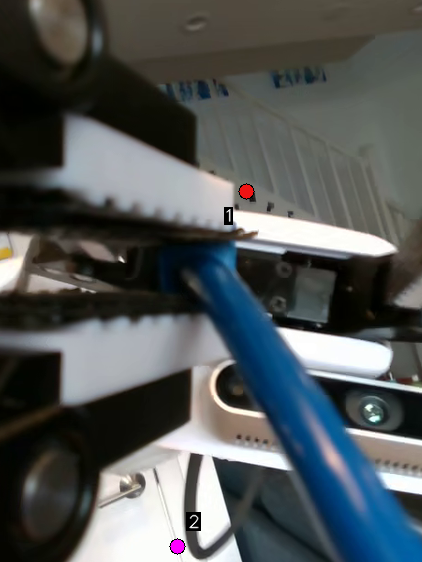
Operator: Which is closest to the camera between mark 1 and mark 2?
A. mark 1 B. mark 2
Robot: B
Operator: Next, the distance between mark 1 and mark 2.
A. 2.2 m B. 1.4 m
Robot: A
